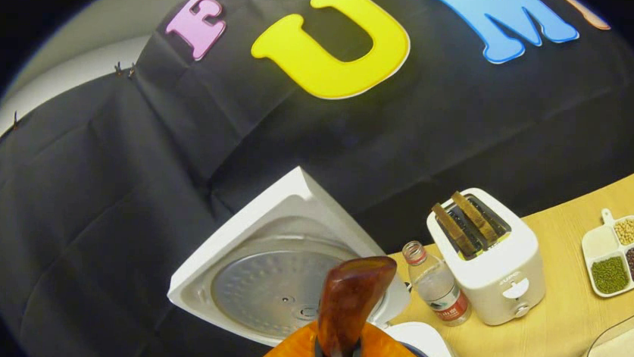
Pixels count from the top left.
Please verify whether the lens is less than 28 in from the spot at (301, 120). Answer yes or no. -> Yes
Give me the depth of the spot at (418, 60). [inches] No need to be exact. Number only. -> 16
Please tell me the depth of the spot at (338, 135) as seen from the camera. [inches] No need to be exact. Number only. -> 21
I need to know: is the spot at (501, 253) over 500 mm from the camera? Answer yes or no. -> No
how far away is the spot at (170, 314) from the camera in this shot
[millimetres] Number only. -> 630
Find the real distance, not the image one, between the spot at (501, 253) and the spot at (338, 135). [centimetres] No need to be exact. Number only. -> 42
